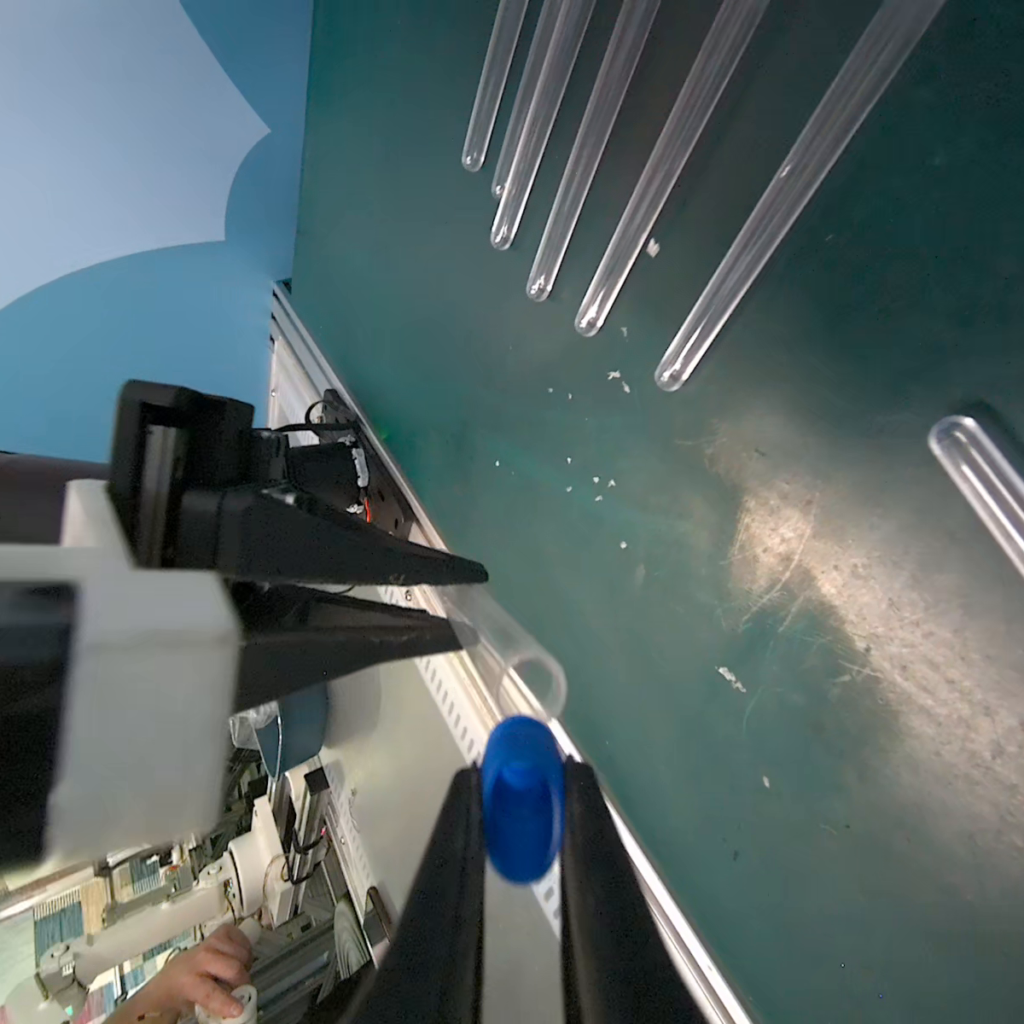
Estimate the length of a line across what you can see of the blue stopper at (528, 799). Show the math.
Physical size ~ 1.2 cm
Opposite edges: (482, 802), (564, 798)
Size in pixels = sqrt((564 - 482)**2 + (802 - 798)**2) = 82 px
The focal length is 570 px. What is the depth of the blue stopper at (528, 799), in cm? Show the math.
Depth = focal length * physical size / size in pixels = 570 * 1.2 / 82 = 8.3 cm
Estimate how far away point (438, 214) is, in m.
0.413
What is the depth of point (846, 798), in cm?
22.8
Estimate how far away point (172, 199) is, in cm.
60.3
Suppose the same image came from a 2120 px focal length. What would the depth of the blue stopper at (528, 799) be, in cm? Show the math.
Depth = focal length * physical size / size in pixels = 2120 * 1.2 / 82 = 31.0 cm
